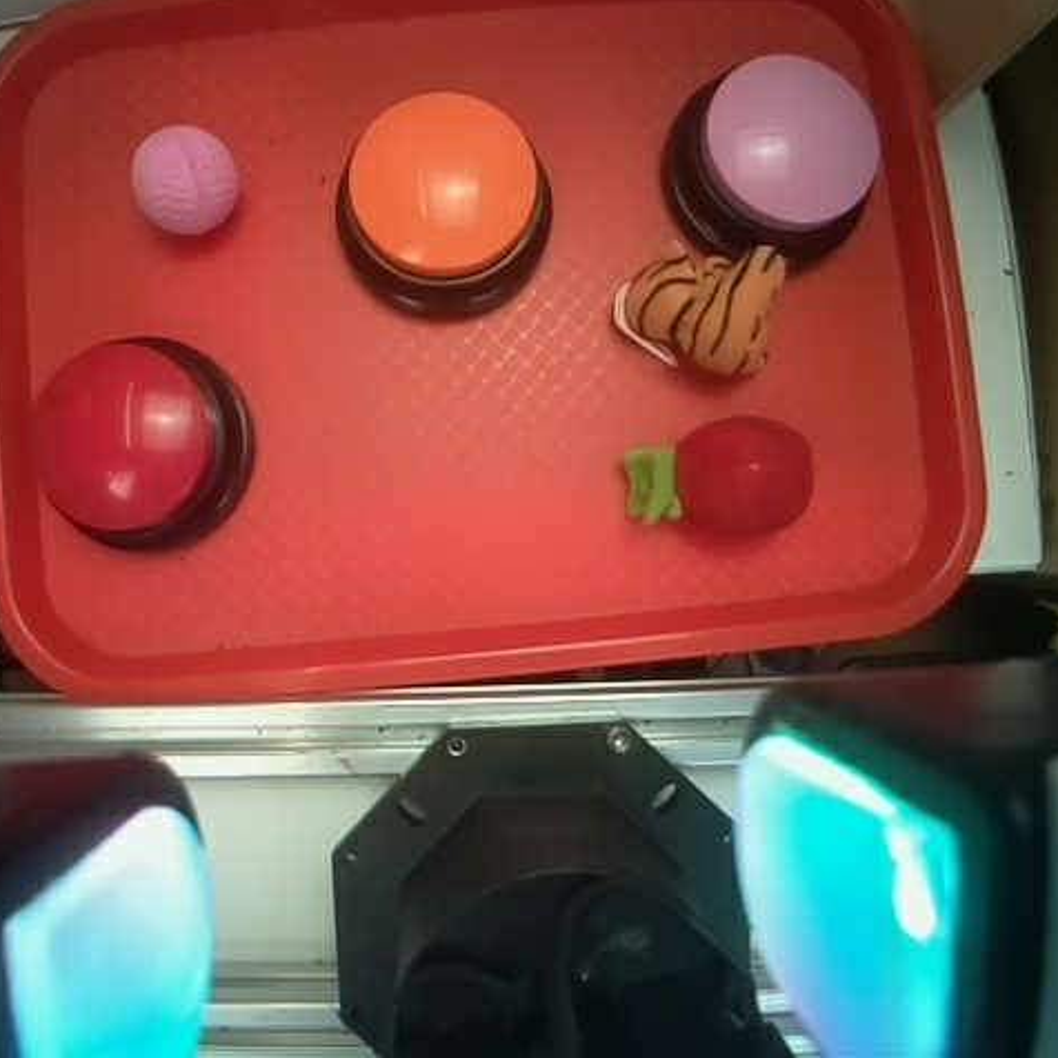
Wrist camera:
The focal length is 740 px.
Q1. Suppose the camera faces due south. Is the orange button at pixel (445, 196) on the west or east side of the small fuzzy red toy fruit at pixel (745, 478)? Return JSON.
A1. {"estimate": "east"}

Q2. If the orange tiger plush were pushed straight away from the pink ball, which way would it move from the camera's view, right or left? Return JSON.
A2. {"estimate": "right"}

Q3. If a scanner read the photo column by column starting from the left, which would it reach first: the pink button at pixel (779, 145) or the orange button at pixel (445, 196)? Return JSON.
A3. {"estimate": "the orange button"}

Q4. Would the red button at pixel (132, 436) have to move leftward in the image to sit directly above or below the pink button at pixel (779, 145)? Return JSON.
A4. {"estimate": "no"}

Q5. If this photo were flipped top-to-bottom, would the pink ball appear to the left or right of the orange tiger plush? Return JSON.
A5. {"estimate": "left"}

